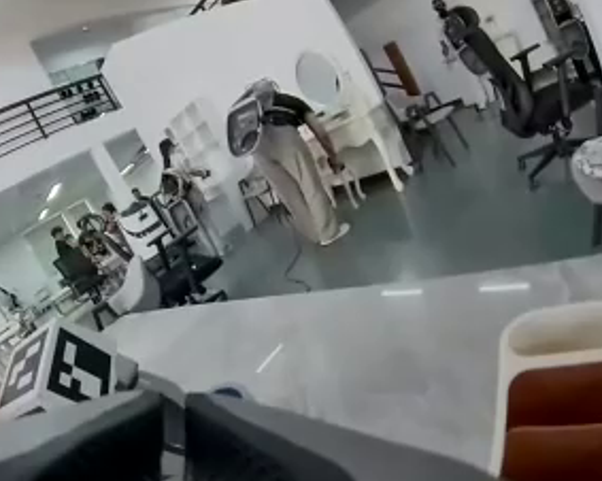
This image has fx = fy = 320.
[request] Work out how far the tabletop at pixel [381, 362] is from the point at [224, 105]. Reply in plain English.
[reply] About 427 centimeters, straight-line.
